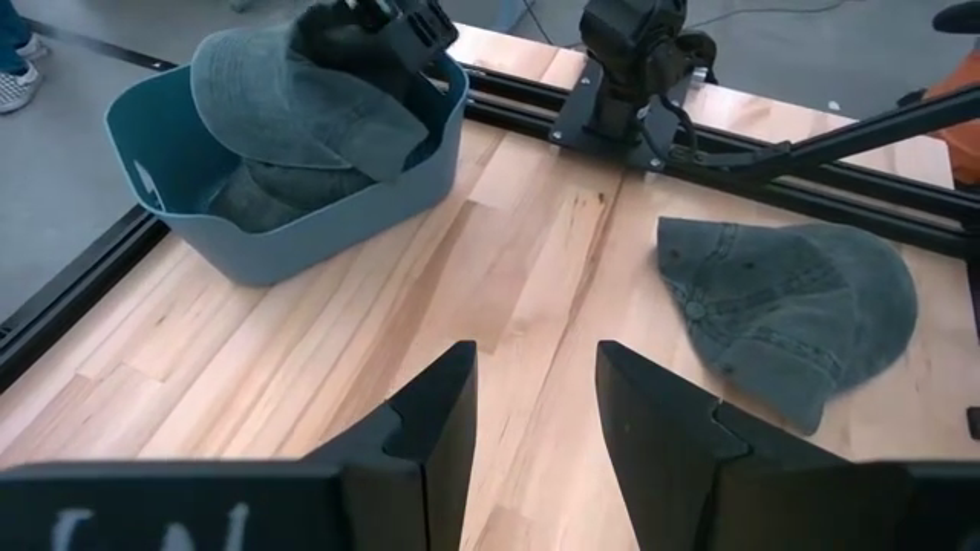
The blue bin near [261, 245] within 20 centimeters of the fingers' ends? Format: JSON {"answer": false}
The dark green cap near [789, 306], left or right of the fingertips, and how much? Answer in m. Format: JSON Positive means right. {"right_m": 0.223}
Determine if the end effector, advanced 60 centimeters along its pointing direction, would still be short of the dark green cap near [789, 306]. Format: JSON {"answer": false}
